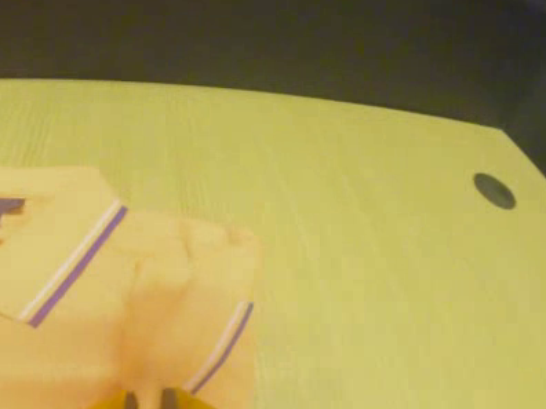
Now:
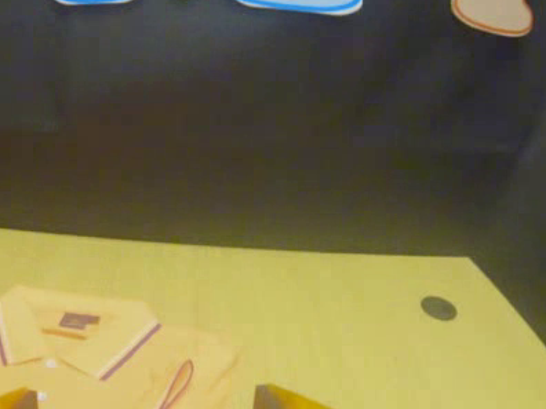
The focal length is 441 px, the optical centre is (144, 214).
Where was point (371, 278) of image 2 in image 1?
[411, 145]
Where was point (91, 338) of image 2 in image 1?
[11, 241]
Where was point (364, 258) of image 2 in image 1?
[394, 117]
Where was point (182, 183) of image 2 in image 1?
out of view
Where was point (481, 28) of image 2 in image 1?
out of view
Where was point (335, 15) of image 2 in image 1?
out of view
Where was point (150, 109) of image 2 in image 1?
out of view
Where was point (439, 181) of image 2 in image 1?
[489, 32]
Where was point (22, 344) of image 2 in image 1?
out of view
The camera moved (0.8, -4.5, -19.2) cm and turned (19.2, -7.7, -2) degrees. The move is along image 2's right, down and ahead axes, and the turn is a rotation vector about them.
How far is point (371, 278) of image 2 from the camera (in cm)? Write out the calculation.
Same point in image 1: (411, 145)
Lens distortion: too large to triangulate
Depth ≈ 53.2 cm
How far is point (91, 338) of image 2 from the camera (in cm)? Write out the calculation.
Same point in image 1: (11, 241)
Lens distortion: too large to triangulate
Depth ≈ 41.5 cm
